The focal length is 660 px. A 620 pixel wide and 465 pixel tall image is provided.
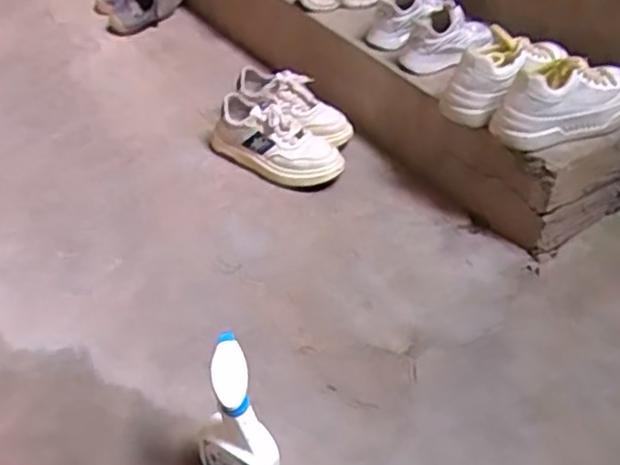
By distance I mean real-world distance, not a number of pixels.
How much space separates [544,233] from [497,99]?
0.774 feet

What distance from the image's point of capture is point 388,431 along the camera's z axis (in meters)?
0.88

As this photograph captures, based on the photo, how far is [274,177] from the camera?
4.061 ft

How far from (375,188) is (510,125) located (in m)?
0.29

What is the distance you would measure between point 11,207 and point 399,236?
70.3 cm

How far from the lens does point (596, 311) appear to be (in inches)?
40.84

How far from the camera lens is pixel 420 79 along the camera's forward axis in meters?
1.23

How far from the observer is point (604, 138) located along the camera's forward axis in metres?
1.07

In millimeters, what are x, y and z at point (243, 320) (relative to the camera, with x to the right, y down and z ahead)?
(-101, 133, 990)

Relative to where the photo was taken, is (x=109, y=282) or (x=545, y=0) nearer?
(x=109, y=282)

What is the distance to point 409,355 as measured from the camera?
97.5 centimetres

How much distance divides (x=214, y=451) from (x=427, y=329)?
15.15 inches

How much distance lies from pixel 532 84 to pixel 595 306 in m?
0.36

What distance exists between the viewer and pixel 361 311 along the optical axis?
40.61 inches

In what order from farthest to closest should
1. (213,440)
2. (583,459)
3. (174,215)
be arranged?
(174,215) > (583,459) > (213,440)

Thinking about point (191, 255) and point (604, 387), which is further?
point (191, 255)

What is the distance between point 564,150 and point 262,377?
59.5 cm

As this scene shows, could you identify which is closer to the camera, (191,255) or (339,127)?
(191,255)

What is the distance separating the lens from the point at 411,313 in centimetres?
102.4

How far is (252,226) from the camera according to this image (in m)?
1.14

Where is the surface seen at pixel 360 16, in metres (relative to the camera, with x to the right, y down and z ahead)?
(0.112, -0.481, 1.462)

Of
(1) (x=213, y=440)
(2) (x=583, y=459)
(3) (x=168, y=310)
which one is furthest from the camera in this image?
(3) (x=168, y=310)

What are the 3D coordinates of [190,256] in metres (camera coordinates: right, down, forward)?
(-0.196, 0.039, 1.073)
